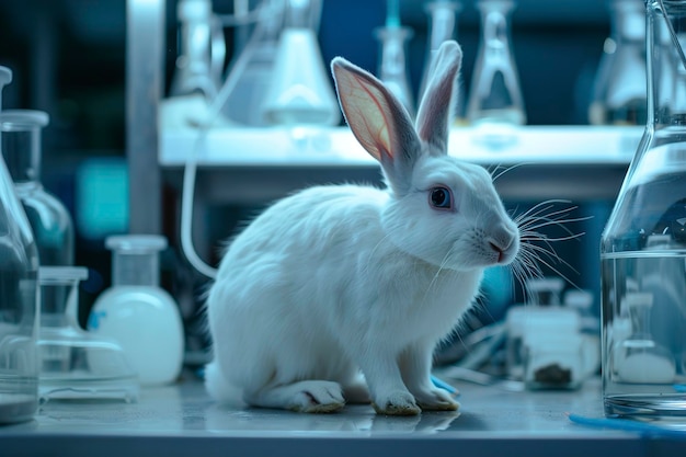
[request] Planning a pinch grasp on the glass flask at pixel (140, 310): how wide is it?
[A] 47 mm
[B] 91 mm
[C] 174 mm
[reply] [B] 91 mm
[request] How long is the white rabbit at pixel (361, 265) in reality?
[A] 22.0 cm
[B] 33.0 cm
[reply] [B] 33.0 cm
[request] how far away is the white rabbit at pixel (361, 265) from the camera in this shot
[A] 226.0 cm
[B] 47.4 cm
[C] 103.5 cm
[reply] [C] 103.5 cm
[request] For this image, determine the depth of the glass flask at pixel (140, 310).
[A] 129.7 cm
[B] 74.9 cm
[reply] [A] 129.7 cm
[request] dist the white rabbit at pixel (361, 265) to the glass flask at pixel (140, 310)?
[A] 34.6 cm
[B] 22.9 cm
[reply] [A] 34.6 cm
